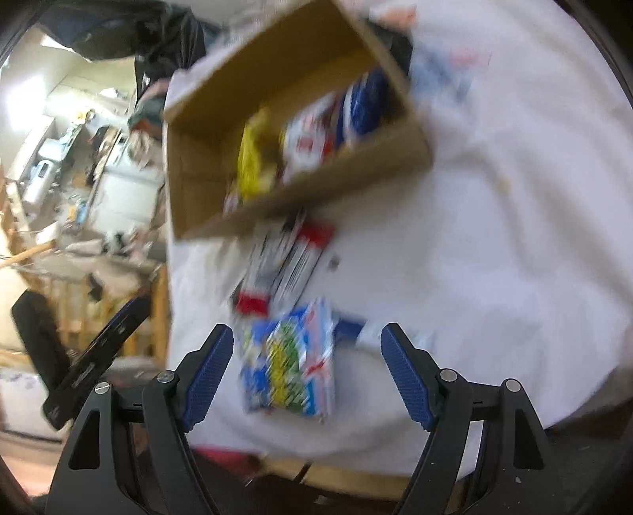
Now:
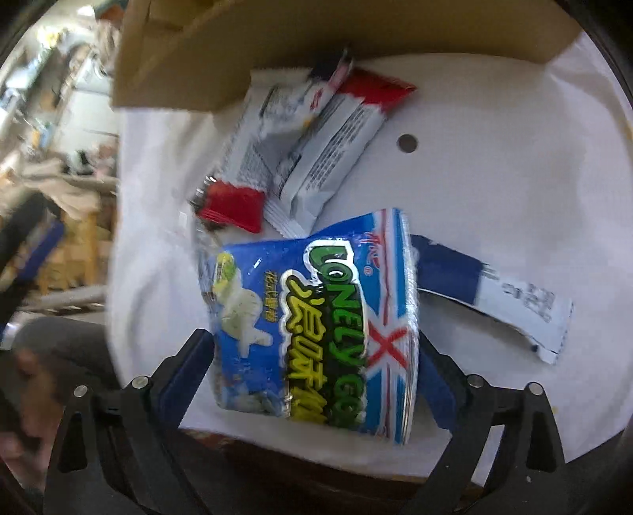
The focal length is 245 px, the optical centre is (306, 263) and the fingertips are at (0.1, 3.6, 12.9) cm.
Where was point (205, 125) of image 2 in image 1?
[234, 246]
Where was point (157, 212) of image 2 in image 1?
[205, 304]
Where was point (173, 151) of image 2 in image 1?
[214, 261]
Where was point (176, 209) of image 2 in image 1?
[219, 302]
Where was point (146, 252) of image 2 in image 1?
[195, 330]
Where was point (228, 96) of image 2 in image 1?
[245, 229]
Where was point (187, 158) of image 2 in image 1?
[224, 268]
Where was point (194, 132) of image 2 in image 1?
[227, 248]
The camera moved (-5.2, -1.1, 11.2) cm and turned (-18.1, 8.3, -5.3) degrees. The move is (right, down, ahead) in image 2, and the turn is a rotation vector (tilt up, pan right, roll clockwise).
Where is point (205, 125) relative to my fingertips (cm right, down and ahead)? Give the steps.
In image 1: (234, 246)
Lens distortion: too large to triangulate
Depth by eye ≈ 17.4 cm
Right of the camera ≈ -8.7 cm
Down from the camera ≈ -12.0 cm
From the fingertips = (right, down, depth) - fingertips = (-8.7, -12.0, 17.4) - (0.1, 3.6, 12.9) = (-8.8, -15.6, 4.5) cm
Between the fingers? no
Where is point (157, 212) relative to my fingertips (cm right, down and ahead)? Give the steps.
In image 1: (205, 304)
Lens distortion: too large to triangulate
Depth by eye ≈ 21.5 cm
Right of the camera ≈ -15.5 cm
Down from the camera ≈ -5.3 cm
From the fingertips = (right, down, depth) - fingertips = (-15.5, -5.3, 21.5) - (0.1, 3.6, 12.9) = (-15.6, -8.9, 8.6) cm
Between the fingers? no
